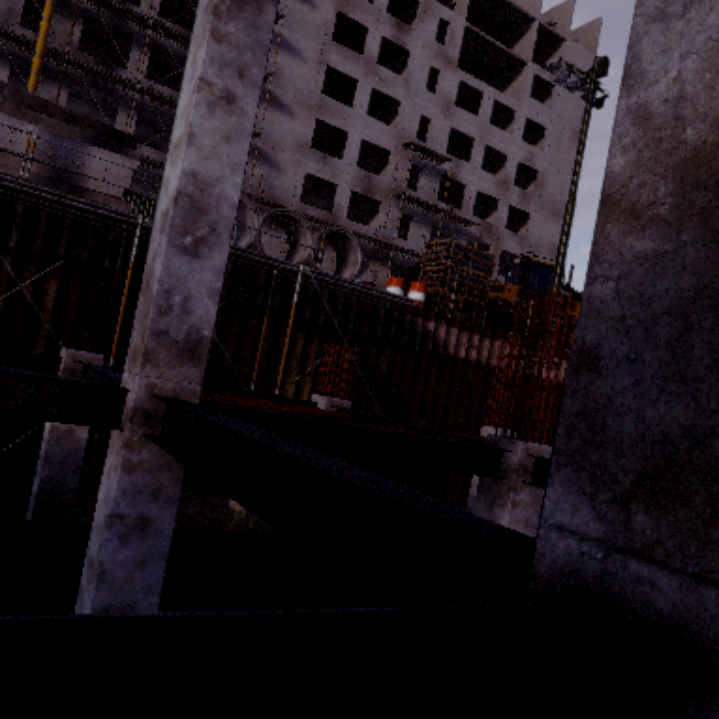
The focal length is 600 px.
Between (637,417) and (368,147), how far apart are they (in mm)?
49676

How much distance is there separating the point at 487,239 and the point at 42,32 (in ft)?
119

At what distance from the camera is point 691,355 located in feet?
4.42

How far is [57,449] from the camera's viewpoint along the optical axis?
937cm

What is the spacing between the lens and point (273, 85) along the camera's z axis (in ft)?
135

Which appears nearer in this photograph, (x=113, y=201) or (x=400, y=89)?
(x=113, y=201)

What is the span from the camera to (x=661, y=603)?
51.0 inches

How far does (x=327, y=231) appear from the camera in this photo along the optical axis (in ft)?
57.9

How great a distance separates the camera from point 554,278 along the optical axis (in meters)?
23.6

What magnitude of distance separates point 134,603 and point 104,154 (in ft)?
48.6

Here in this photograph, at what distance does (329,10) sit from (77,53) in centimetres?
1833

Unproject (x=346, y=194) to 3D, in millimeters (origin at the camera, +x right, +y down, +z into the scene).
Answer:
(-1147, -12281, 44948)

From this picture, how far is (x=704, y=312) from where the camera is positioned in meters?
1.34

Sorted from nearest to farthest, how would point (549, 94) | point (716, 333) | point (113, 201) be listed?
point (716, 333)
point (113, 201)
point (549, 94)

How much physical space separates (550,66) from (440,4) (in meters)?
29.3

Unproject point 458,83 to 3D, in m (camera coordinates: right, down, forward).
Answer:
(8.20, -23.33, 51.94)

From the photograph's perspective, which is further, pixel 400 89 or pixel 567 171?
pixel 567 171

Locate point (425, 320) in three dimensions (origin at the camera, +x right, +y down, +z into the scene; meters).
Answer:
(2.01, -1.24, 19.32)

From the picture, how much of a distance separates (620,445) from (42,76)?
40.4 metres

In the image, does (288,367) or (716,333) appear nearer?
(716,333)

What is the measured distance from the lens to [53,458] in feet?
30.7

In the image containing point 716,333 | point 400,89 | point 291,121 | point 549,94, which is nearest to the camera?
point 716,333

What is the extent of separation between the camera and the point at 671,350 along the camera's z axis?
1.38 m
